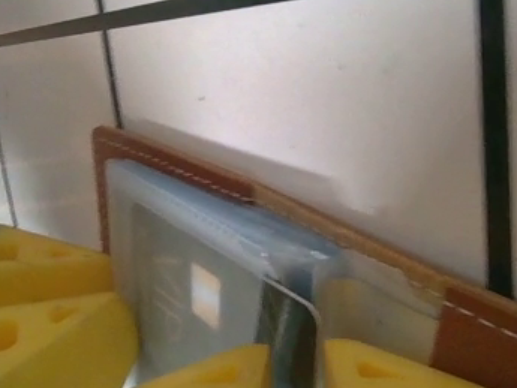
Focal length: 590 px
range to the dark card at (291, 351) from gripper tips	0.003 metres
